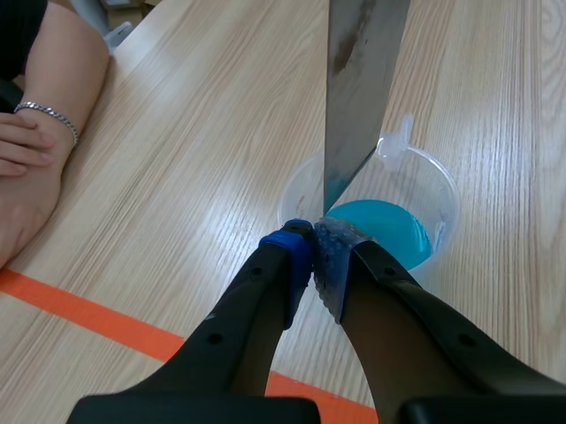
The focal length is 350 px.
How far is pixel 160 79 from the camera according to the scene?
1.487 ft

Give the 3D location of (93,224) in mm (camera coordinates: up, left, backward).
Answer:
(-6, 188, -338)

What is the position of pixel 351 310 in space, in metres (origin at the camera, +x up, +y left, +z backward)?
(-0.026, -0.019, -0.100)

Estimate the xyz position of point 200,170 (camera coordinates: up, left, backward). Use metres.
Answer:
(0.048, 0.085, -0.346)

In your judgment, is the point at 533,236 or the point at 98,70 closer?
the point at 533,236

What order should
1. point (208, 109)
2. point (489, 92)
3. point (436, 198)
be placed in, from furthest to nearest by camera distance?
1. point (208, 109)
2. point (489, 92)
3. point (436, 198)

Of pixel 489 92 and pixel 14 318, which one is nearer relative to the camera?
pixel 14 318

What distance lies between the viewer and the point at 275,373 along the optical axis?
0.227m

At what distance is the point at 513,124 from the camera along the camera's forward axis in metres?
0.293

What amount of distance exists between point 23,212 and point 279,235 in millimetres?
332

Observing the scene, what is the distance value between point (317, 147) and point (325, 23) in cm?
21.7

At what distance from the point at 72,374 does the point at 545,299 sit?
33.3cm

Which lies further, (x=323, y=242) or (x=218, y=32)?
(x=218, y=32)

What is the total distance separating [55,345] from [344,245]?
283mm

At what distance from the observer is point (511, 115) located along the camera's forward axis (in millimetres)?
299

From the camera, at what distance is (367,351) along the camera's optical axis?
0.095 m

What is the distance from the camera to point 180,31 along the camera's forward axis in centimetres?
51.4

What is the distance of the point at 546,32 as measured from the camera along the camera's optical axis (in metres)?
0.345

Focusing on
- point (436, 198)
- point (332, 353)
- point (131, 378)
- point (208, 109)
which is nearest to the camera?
point (436, 198)

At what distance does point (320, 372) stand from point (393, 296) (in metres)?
0.163

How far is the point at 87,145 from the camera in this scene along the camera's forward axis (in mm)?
410

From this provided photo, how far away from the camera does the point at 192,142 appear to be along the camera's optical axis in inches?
14.61
